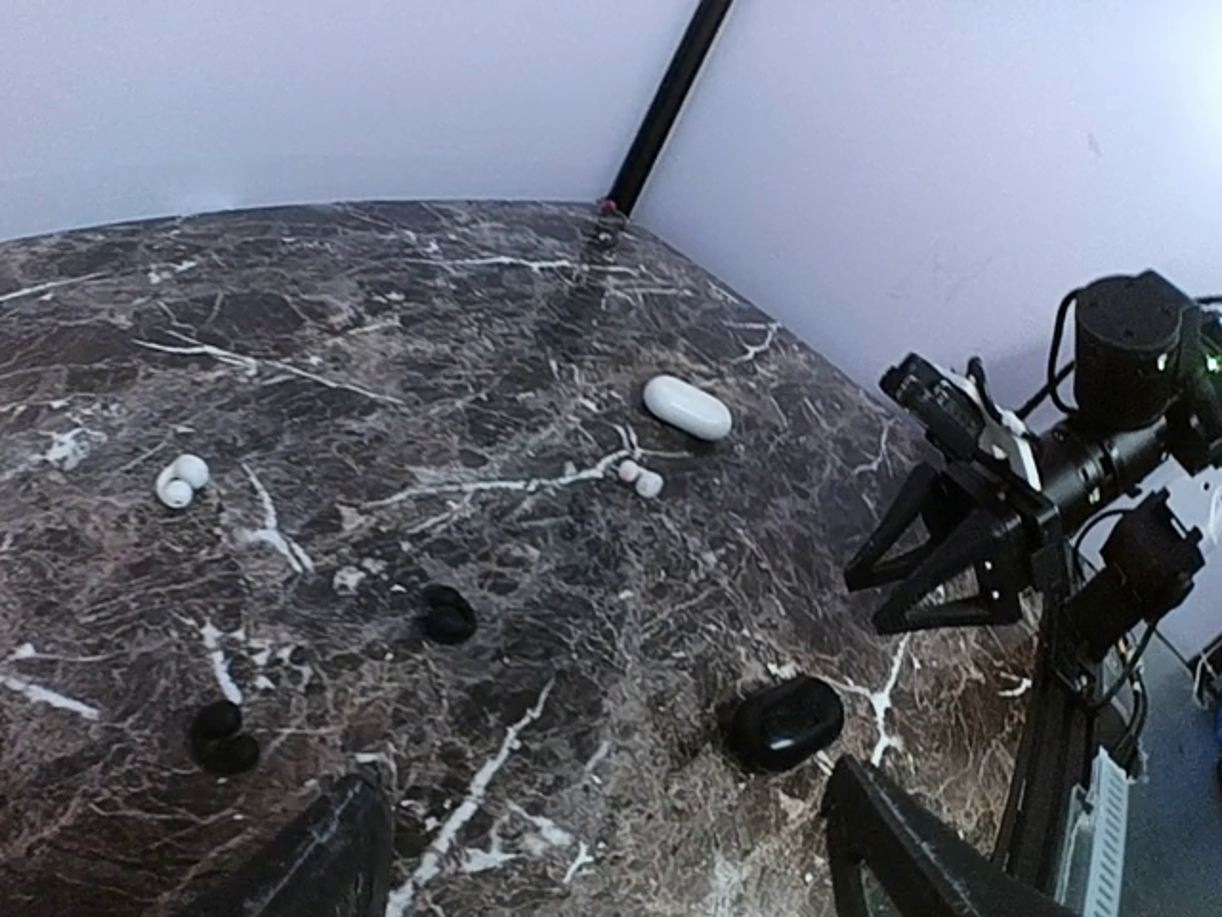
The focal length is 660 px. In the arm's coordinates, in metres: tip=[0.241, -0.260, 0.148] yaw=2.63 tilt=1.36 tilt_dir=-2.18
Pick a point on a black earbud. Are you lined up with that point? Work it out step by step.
Black earbud: at (222, 749)
Where the gripper would land if lowered straight down: below the picture
Error right in the picture ~ -0.086 m
Error up in the picture ~ 0.048 m
Picture right, in the arm's axes = (cos(yaw), sin(yaw)) = (cos(2.63), sin(2.63)) = (-0.872, 0.490)
Picture up, in the arm's axes = (-sin(yaw), cos(yaw)) = (-0.490, -0.872)
Move = error right * picture right + error up * picture up = -0.086 * (-0.872, 0.490) + 0.048 * (-0.490, -0.872) = (0.051, -0.084) m
Target = tip + move = (0.241, -0.260) + (0.051, -0.084) = (0.292, -0.344) m
Distance to move = sqrt(0.051**2 + (-0.084)**2) = 0.098 m
Lined up (within 0.02 m)? 0.098 >= 0.02, so no
